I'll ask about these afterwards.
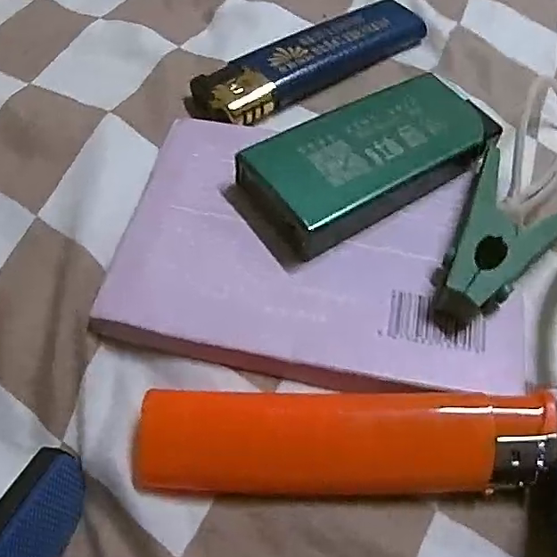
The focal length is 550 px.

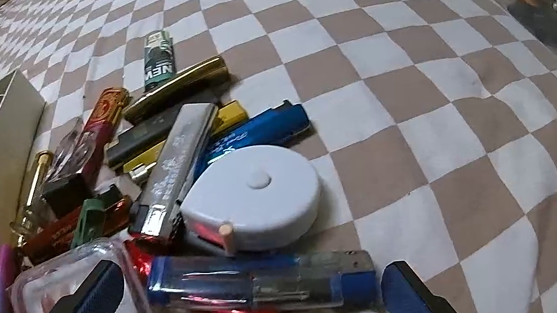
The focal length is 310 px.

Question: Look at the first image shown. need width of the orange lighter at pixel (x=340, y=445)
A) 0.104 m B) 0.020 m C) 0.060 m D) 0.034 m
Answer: B) 0.020 m

